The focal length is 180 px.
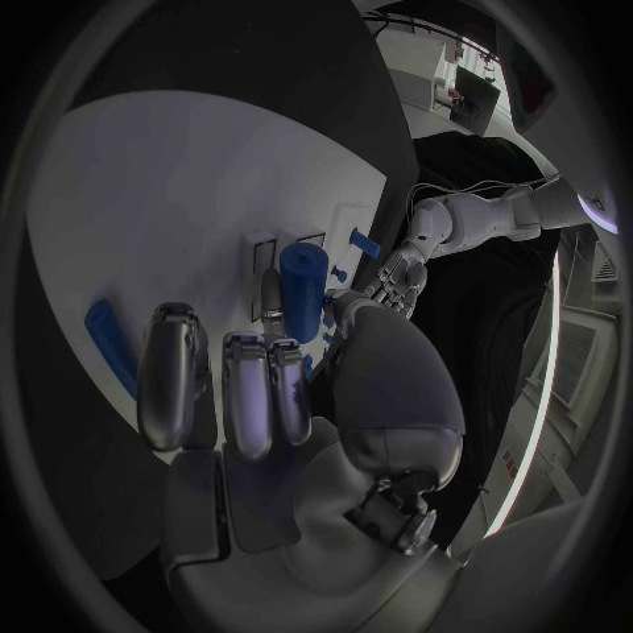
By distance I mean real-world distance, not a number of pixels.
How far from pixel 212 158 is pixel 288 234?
0.272 ft

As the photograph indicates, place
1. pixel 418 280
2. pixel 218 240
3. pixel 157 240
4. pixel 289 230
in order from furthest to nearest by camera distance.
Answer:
pixel 418 280 > pixel 289 230 > pixel 218 240 > pixel 157 240

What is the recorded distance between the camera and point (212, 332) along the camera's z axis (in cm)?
13.1

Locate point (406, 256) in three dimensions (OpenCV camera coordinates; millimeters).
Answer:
(190, -95, 322)

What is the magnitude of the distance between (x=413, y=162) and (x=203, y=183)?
58.3cm

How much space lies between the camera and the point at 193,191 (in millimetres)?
67

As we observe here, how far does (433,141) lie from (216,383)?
5.363 ft

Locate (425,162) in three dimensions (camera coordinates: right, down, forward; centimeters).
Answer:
(77.4, -83.4, 90.1)

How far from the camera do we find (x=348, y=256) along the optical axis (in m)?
0.30

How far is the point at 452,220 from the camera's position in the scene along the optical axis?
1.016 ft

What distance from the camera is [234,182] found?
82 millimetres

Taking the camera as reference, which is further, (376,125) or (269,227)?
(376,125)

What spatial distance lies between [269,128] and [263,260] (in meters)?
0.07

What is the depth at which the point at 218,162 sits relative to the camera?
2.71 inches

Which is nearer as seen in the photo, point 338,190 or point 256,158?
point 256,158

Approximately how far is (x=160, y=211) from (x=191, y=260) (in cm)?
3.2

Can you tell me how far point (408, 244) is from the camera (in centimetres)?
32.5

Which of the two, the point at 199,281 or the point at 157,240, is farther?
the point at 199,281

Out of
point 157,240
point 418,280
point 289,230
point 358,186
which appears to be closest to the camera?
point 157,240

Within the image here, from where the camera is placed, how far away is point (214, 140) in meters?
0.06

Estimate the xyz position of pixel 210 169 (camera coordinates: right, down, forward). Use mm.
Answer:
(-49, -57, 68)

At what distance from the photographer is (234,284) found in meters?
0.12

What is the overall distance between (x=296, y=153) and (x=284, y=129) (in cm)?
1.9
